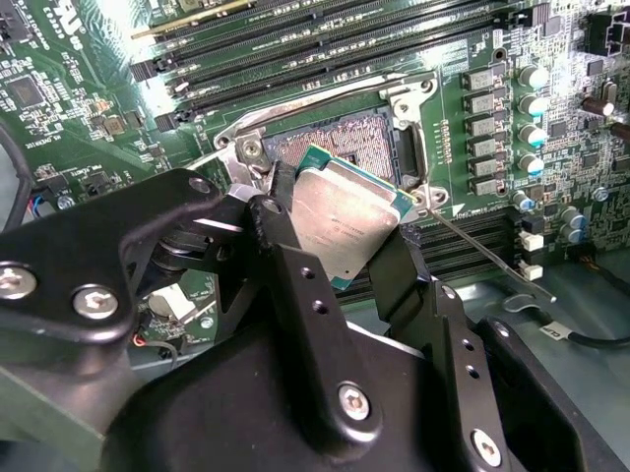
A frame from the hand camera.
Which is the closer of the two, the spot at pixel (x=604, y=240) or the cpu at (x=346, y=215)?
the cpu at (x=346, y=215)
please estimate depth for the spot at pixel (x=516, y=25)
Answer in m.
0.146 m
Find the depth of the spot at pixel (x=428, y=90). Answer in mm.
170 mm
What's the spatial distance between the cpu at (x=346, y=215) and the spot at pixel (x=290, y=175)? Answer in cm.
2.5 cm
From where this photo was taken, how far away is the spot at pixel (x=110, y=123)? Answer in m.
0.172 m
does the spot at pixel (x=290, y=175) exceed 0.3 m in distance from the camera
nope
